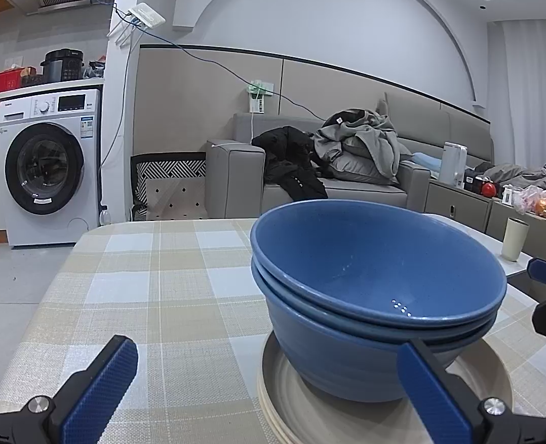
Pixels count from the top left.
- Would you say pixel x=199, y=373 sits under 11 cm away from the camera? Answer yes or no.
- No
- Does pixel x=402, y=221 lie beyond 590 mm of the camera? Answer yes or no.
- No
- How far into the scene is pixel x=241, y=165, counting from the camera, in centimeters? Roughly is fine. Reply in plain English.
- From the viewpoint of this photo, pixel x=241, y=165 is 204 cm away.
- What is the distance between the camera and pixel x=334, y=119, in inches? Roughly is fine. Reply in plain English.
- Looking through the camera, pixel x=334, y=119 is about 98 in away.
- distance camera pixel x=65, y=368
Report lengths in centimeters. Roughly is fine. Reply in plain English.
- The range from the camera to pixel x=65, y=368 is 23 cm.
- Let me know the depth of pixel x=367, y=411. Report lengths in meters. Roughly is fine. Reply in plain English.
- Relative to the camera, pixel x=367, y=411 sits at a depth of 0.21 m.
